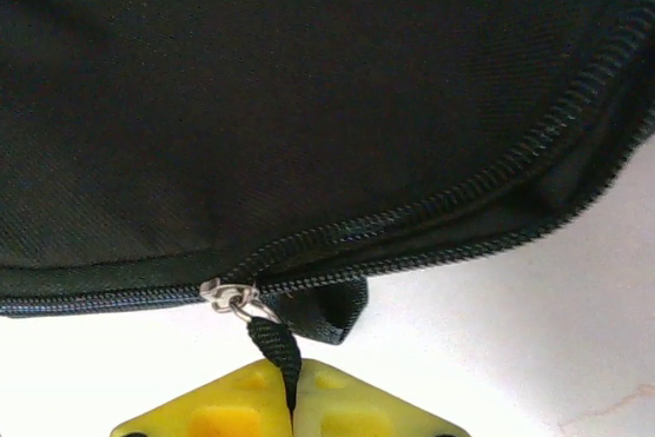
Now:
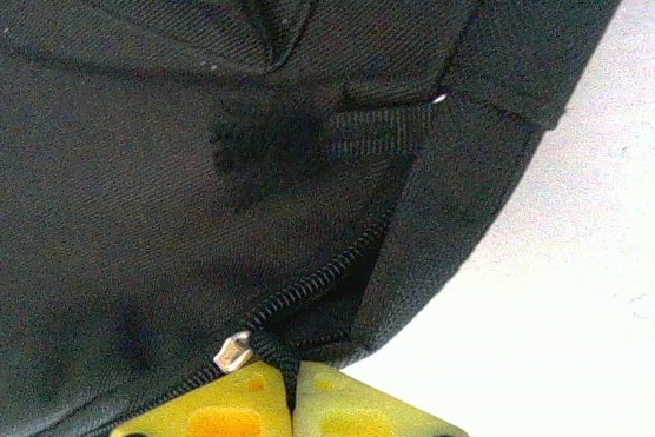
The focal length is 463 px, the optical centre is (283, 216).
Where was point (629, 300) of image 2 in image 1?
out of view
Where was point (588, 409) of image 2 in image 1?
out of view
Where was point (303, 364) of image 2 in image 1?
on the gripper
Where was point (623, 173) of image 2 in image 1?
out of view
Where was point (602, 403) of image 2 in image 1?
out of view
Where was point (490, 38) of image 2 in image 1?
out of view
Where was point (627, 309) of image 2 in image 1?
out of view
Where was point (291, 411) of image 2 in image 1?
on the gripper
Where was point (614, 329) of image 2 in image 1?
out of view
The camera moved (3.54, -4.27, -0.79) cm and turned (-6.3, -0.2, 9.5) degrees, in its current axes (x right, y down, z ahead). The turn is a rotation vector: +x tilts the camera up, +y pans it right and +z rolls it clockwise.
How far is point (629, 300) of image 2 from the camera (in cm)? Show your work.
In image 1: out of view, so can't triangulate
Depth: about 14.0 cm
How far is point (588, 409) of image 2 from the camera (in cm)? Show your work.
In image 1: out of view, so can't triangulate
Depth: about 15.3 cm
